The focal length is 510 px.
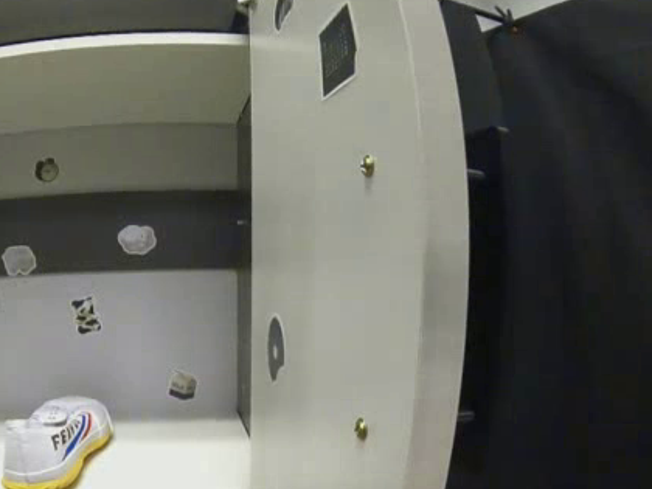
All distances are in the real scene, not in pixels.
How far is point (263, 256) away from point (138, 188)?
0.371m

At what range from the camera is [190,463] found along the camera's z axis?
16.76 inches

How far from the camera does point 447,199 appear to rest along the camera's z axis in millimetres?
136

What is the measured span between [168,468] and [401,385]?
377 millimetres

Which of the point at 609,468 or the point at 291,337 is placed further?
the point at 609,468

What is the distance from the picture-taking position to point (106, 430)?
46.5 centimetres

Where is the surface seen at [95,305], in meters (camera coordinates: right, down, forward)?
(-0.305, 0.082, 0.602)

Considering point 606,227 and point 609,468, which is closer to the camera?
point 609,468

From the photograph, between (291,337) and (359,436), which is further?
(291,337)

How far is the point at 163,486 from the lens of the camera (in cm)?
36.7

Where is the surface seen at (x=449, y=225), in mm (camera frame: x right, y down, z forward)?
(34, -7, 136)

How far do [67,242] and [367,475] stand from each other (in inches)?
22.85

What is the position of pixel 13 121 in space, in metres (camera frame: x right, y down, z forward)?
(-0.384, -0.212, 0.540)

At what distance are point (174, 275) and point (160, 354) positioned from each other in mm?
125

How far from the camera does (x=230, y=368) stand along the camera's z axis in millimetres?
654

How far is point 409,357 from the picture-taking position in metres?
0.138

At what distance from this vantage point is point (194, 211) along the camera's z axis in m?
0.658

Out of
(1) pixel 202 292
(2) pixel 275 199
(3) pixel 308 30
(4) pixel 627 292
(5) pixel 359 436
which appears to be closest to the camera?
(5) pixel 359 436

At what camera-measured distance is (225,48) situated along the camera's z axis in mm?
435

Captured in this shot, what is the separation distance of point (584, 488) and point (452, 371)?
0.953m

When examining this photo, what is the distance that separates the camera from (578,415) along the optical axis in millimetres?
866

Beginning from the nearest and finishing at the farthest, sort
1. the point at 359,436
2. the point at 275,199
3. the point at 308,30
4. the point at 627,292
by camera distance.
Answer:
the point at 359,436 → the point at 308,30 → the point at 275,199 → the point at 627,292

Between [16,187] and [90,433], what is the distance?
0.404 m
